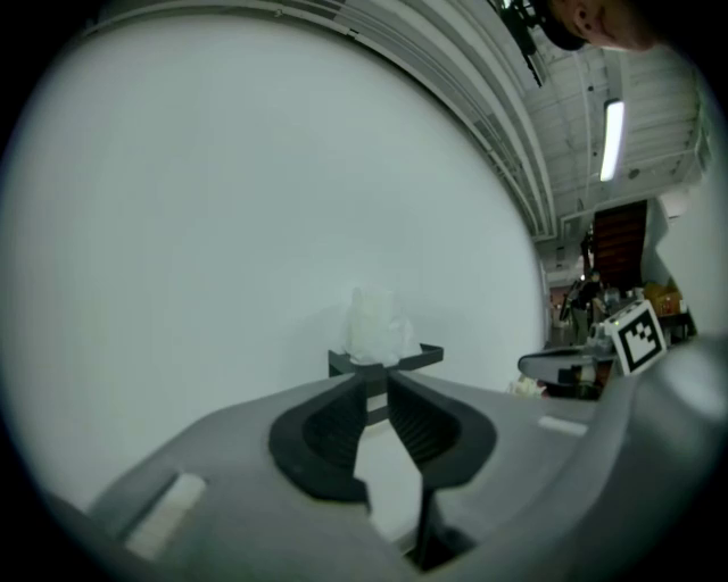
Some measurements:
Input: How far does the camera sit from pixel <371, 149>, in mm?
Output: approx. 365 millimetres
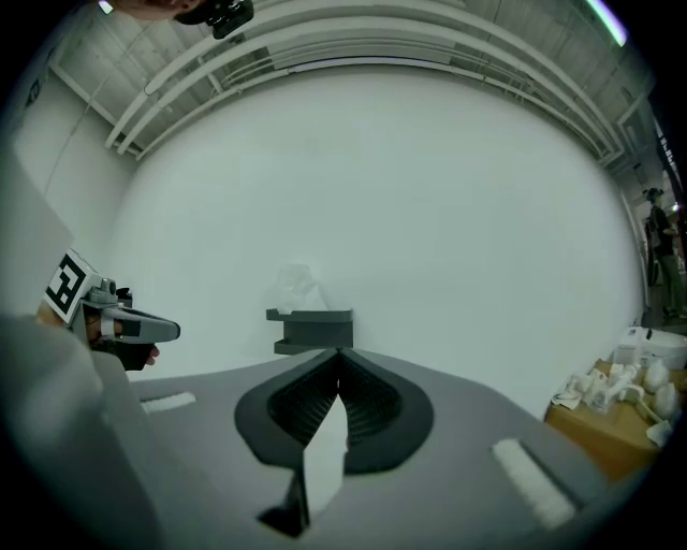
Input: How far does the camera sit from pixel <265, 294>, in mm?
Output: approx. 414 millimetres
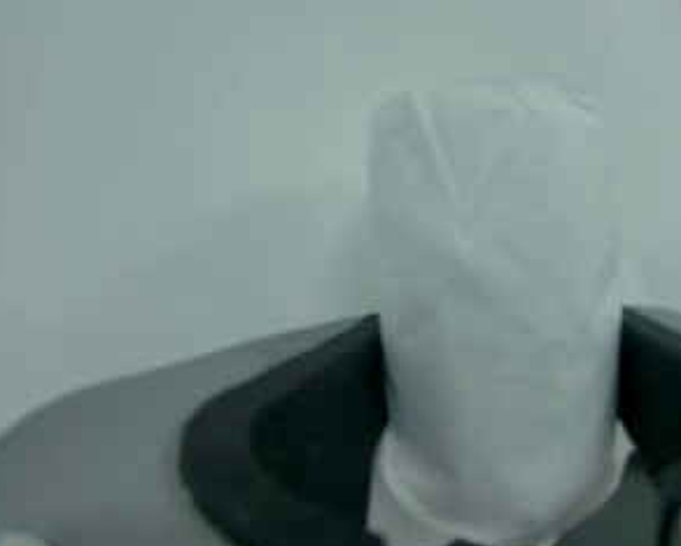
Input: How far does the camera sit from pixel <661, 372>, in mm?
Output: approx. 56 millimetres
